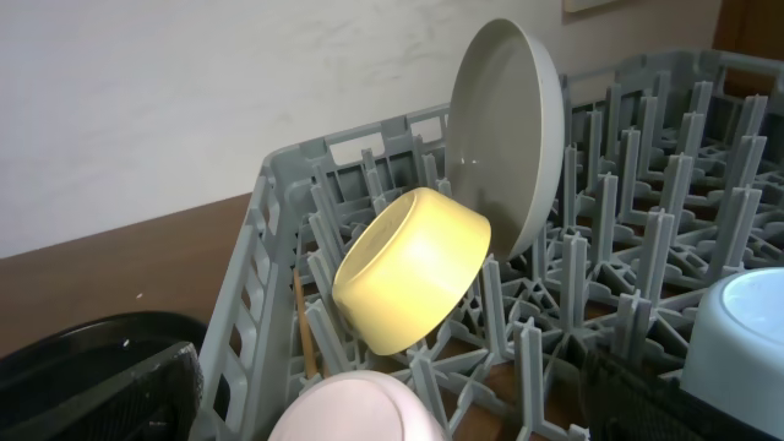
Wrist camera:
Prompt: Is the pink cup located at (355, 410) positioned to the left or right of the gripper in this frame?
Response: Left

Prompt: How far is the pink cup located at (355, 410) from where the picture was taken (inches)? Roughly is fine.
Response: 5 in

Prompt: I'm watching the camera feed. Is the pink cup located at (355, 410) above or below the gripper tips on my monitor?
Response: Below

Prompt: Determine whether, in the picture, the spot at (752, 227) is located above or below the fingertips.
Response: Above

